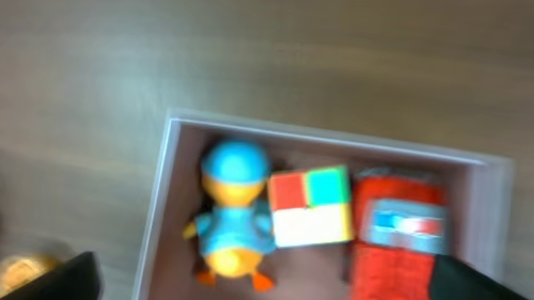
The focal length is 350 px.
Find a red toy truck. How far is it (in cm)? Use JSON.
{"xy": [401, 214], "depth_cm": 22.0}
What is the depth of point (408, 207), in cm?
22.1
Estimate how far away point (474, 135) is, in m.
0.280
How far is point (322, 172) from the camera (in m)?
0.250
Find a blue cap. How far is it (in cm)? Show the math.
Pixel: (236, 161)
Edges: (203, 161), (268, 161)
Size in the image = 268 - 203 = 65 px
Physical size ~ 5.2 cm
Depth = focal length * physical size / size in the image = 350 * 5.2 / 65 = 28.0 cm
